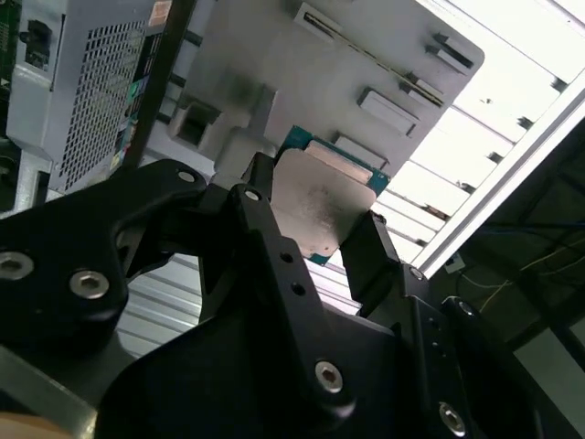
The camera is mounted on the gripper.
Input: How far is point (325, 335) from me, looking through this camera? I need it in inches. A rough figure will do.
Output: 3
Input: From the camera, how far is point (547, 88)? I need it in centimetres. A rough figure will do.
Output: 33
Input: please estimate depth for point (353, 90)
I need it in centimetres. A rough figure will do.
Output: 32
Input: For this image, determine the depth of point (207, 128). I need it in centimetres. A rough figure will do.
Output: 30
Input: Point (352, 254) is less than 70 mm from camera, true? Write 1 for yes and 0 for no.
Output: 0
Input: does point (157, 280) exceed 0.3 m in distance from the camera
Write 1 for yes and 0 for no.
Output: 1
